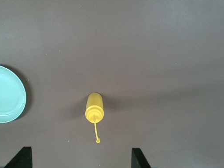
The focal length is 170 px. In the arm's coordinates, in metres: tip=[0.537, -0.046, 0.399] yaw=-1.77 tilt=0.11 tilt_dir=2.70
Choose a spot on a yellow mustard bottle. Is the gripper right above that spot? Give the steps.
Yellow mustard bottle: pixel (94, 107)
Going straight down, the gripper lands at: (93, 80)
Error right in the image ≈ 0.007 m
Error up in the image ≈ -0.048 m
Image right, in the arm's axes = (cos(yaw), sin(yaw)) = (cos(-1.77), sin(-1.77)) = (-0.198, -0.980)
Image up, in the arm's axes = (-sin(yaw), cos(yaw)) = (0.980, -0.198)
Move = error right × image right + error up × image up = 0.007 × (-0.198, -0.980) + (-0.048) × (0.980, -0.198) = (-0.048, 0.003) m
New position = tip + move = (0.537, -0.046) + (-0.048, 0.003) = (0.489, -0.043) m
Distance to move = √((-0.048)² + 0.003²) = 0.048 m
Lined up (within 0.02 m)? 0.048 ≥ 0.02, so no
